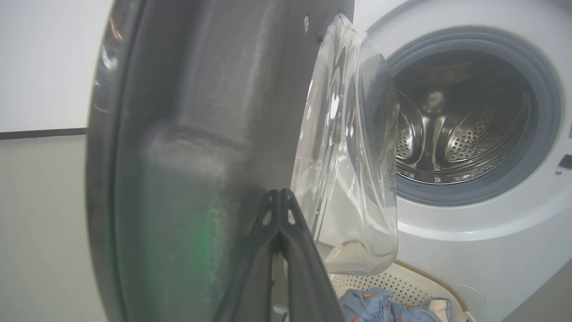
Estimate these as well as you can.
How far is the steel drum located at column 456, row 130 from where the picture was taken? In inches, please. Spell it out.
Sixteen inches.
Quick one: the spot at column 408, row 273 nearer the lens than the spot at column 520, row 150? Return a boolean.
False
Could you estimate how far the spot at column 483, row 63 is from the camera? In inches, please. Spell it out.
Thirteen inches.
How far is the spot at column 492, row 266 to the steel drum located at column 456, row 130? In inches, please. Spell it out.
Twelve inches.
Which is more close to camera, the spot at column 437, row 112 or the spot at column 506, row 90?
The spot at column 506, row 90.
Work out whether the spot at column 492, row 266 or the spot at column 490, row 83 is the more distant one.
The spot at column 492, row 266.
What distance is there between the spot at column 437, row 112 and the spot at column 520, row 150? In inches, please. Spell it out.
Six inches.
